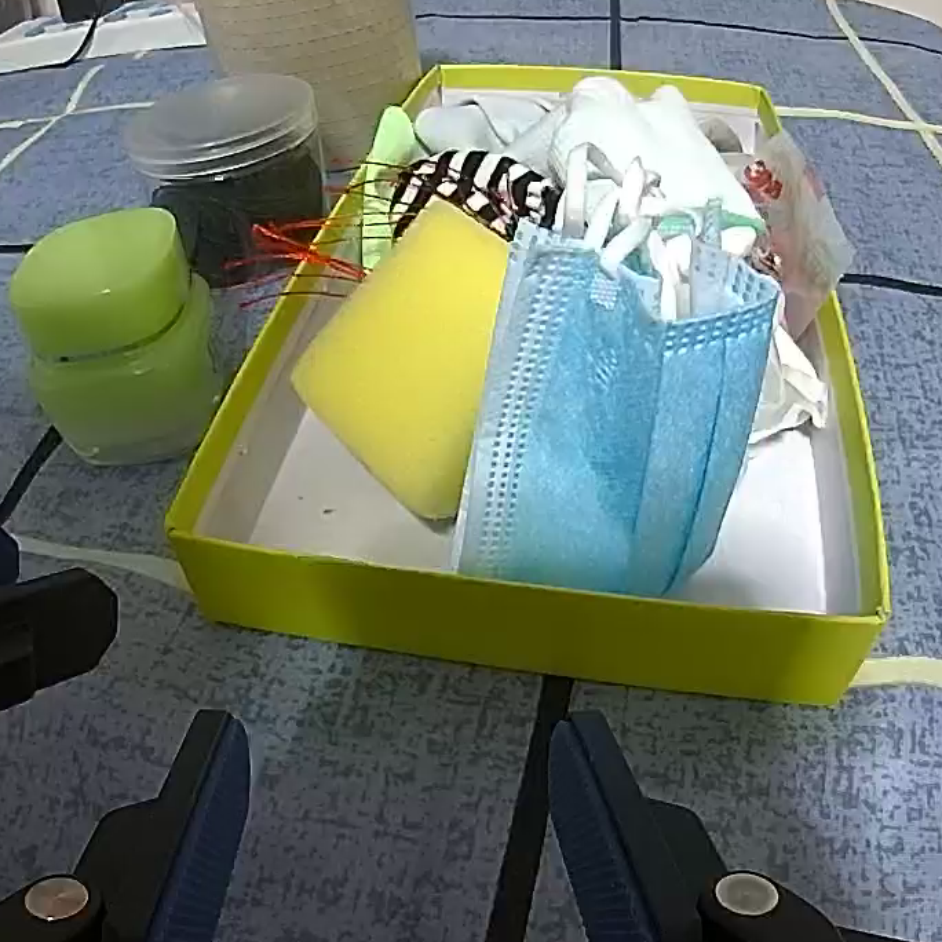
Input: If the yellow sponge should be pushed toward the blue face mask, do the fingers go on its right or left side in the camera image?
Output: left
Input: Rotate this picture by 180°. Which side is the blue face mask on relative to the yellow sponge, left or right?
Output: left
